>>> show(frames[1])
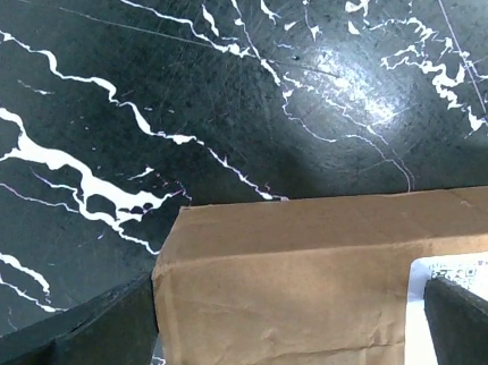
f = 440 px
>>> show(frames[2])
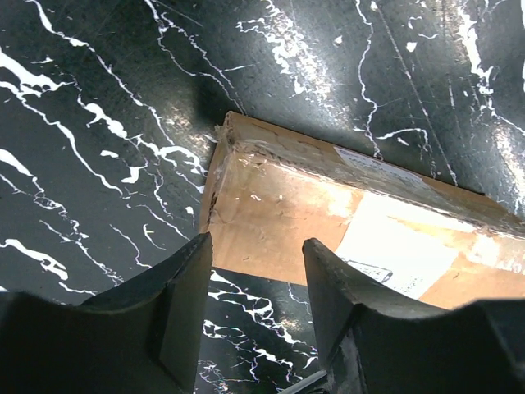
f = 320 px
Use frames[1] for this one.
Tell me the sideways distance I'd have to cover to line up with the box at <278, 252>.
0.6 cm to the left.
